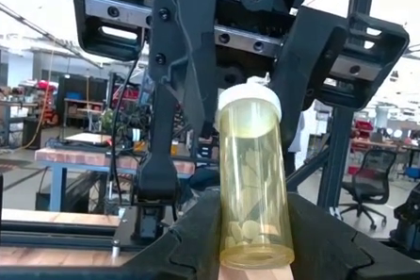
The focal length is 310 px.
The object referred to as the yellow bottle seen at (253,174) is roughly 7 centimeters long.
The real-world width of the yellow bottle seen at (253,174) is close to 2 centimeters.
